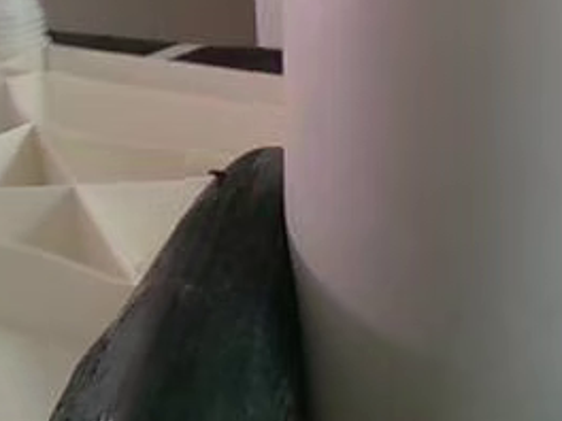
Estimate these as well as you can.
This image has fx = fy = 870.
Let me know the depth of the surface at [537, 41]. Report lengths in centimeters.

The surface at [537, 41] lies at roughly 5.6 cm from the camera.

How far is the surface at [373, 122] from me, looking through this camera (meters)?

The range from the camera to the surface at [373, 122] is 0.061 m.

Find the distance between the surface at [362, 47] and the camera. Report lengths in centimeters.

The depth of the surface at [362, 47] is 6.1 cm.

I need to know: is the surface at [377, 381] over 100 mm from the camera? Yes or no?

no

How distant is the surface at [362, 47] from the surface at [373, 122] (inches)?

The distance separating the surface at [373, 122] and the surface at [362, 47] is roughly 0.2 in.

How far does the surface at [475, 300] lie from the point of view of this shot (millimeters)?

The surface at [475, 300] lies at roughly 61 mm from the camera.

